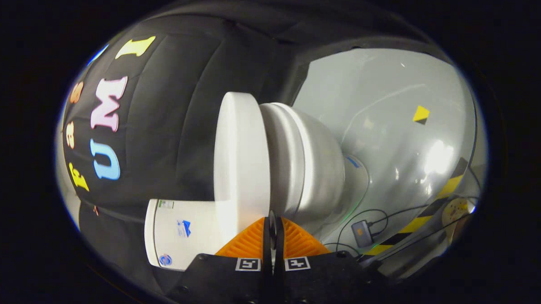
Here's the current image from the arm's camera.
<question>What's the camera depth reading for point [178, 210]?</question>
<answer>38.8 cm</answer>
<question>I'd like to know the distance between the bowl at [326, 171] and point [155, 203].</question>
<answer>53.5 cm</answer>
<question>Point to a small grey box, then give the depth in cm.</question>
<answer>[362, 232], 28.6 cm</answer>
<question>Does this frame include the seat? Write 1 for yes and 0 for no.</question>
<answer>1</answer>
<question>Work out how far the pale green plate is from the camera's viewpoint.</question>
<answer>This image doesn't seem to have a pale green plate in it.</answer>
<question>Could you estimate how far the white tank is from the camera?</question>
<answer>31.1 cm</answer>
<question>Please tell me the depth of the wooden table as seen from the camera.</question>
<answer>I can't answer that: there isn't a wooden table in the photo.</answer>
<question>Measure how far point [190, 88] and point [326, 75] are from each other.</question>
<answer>66.0 cm</answer>
